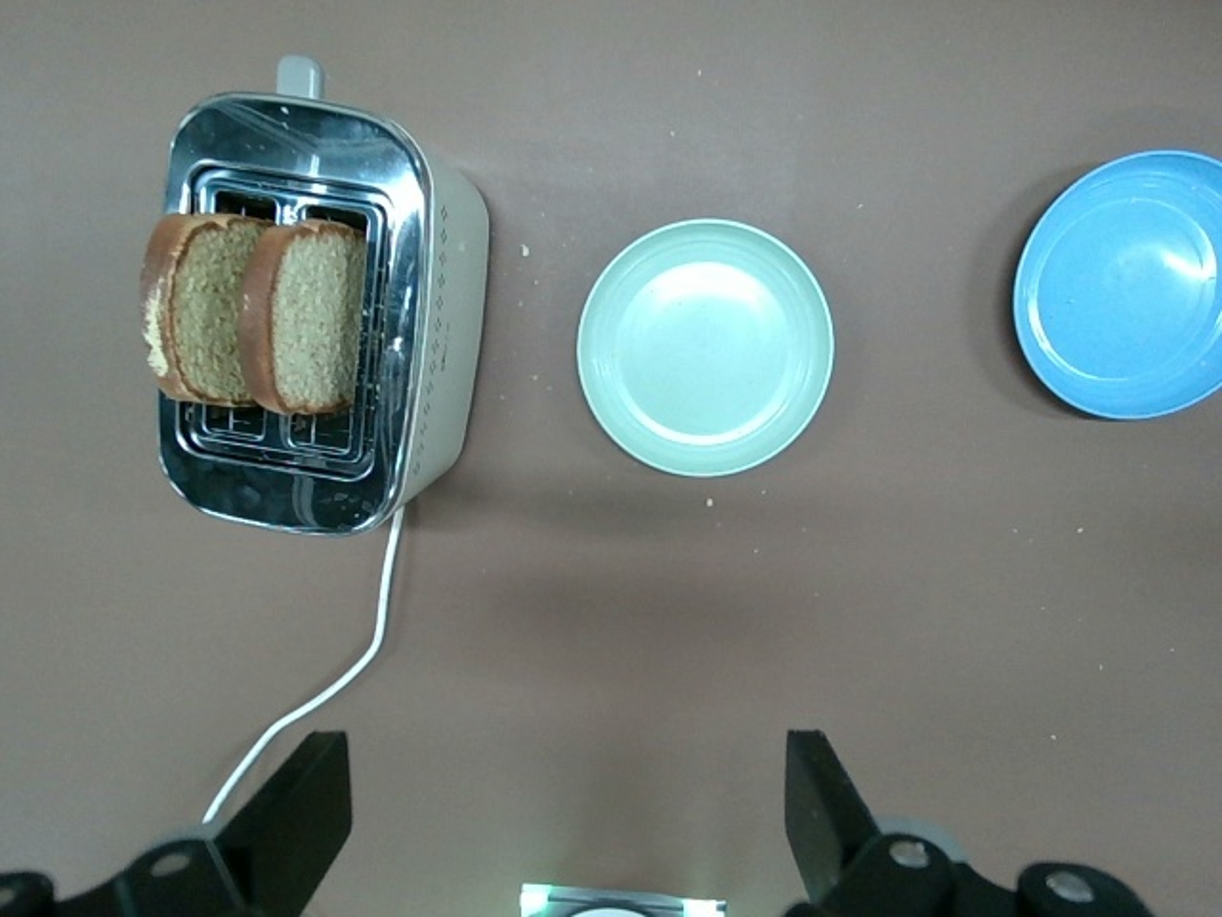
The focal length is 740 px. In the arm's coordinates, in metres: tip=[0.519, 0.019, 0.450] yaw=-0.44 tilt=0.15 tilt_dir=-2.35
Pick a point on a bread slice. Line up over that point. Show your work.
Bread slice: at (298, 339)
Spot straight below the gripper: (631, 419)
Offset right in the picture: about -0.171 m
Offset up in the picture: about 0.077 m
Picture right, in the arm's axes = (cos(yaw), sin(yaw)) = (cos(-0.44), sin(-0.44)) = (0.905, -0.426)
Picture up, in the arm's axes = (-sin(yaw), cos(yaw)) = (0.426, 0.905)
Move = offset right * picture right + offset up * picture up = -0.171 * (0.905, -0.426) + 0.077 * (0.426, 0.905) = (-0.122, 0.143) m
Goal = tip + move = (0.519, 0.019) + (-0.122, 0.143) = (0.397, 0.162) m
Distance to move = sqrt((-0.122)^2 + 0.143^2) = 0.188 m
Lined up already (within 0.02 m)? 0.188 >= 0.02, so no
